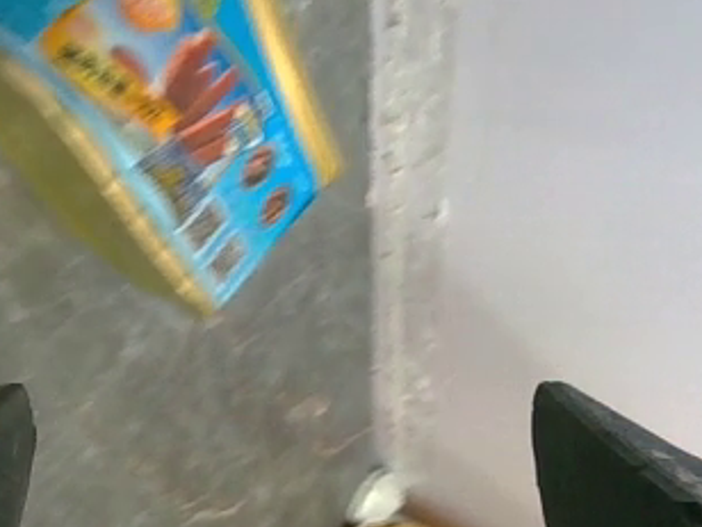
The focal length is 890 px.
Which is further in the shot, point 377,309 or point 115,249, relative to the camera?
point 377,309

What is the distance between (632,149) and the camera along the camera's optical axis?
0.949ft

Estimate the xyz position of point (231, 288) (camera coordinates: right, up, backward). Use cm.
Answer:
(-2.9, -0.6, -20.9)

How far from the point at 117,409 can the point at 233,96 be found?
0.456ft

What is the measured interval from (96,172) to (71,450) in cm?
13.8

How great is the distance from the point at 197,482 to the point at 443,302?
13.0 centimetres

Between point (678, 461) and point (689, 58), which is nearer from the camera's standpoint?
point (678, 461)

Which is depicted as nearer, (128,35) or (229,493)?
(128,35)

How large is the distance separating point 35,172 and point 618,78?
0.18 m

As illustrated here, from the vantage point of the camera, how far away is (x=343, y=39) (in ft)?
0.99

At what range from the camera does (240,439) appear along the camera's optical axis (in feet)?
1.18

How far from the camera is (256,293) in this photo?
0.32 meters

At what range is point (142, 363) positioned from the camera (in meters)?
0.28

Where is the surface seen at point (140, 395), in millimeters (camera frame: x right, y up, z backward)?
(-69, -43, -287)

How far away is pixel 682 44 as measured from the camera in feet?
0.85

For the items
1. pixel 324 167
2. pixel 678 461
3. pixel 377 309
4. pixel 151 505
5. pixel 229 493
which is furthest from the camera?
pixel 377 309

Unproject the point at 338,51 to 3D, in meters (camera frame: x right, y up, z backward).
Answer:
(-0.005, 0.072, -0.304)

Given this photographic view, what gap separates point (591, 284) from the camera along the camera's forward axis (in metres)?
0.33

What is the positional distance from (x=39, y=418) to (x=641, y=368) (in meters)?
0.22

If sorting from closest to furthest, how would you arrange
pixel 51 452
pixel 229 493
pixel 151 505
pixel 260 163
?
1. pixel 260 163
2. pixel 51 452
3. pixel 151 505
4. pixel 229 493

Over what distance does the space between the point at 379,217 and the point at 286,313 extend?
6.1 centimetres

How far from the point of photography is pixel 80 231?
0.22 m

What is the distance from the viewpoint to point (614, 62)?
0.902ft
